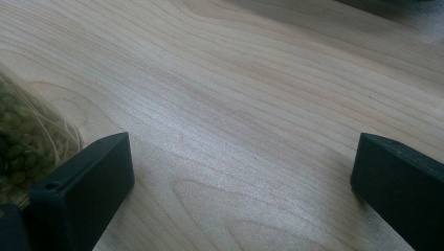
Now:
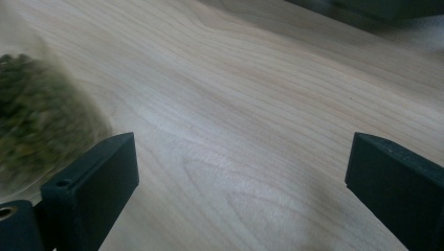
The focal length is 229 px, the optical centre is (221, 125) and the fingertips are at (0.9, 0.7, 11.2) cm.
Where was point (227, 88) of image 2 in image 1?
[223, 88]
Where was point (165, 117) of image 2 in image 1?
[149, 126]
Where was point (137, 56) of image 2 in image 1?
[114, 52]
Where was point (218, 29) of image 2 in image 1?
[209, 17]
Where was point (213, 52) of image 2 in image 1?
[204, 45]
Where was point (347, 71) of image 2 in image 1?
[362, 64]
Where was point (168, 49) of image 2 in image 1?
[151, 42]
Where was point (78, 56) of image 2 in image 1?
[41, 53]
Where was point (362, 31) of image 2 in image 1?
[377, 17]
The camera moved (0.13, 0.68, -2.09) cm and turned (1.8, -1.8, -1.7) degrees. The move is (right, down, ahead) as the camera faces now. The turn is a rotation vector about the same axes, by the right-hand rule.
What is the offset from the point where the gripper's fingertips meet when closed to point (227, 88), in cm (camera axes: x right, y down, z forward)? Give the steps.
Same point in image 1: (223, 88)
Lens distortion: small
Without the rotation = (223, 88) rotated by (-1.8, 1.8, 1.7) degrees = (231, 96)
Shift in y = 96 - 88 = 8 px, too small to triangulate
Depth by eye ≈ 12.8 cm
Right of the camera = (x - centre x) · depth / focal length = (227 - 221) · 12.8 / 229 = 0.3 cm
Down from the camera = (y - centre y) · depth / focal length = (88 - 125) · 12.8 / 229 = -2.1 cm
Offset = (right, down, depth) - fingertips = (0.3, -2.1, 12.8) - (0.9, 0.7, 11.2) = (-0.6, -2.8, 1.6) cm
Is that point where the fingertips would close? no
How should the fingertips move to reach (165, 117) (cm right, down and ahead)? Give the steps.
Same point in image 1: (149, 126)
Lens distortion: small
Without the rotation = (149, 126) rotated by (-1.8, 1.8, 1.7) degrees = (157, 131)
Shift in y = 131 - 117 = 14 px
Pixels from centre = 131 - 125 = 6 px
Depth = (focal length · move down - pixels from centre · move ahead) / shift = (229 · 0.68 - 6 · (-2.09)) / 14 = (155.72 - (-12.54)) / 14 = 168.26 / 14 = 12.0 cm
Right of the camera = (x - centre x) · depth / focal length = (165 - 221) · 12.0 / 229 = -2.9 cm
Down from the camera = (y - centre y) · depth / focal length = (117 - 125) · 12.0 / 229 = -0.4 cm
Offset = (right, down, depth) - fingertips = (-2.9, -0.4, 12.0) - (0.9, 0.7, 11.2) = (-3.8, -1.1, 0.8) cm
Is that point where the fingertips would close? maybe
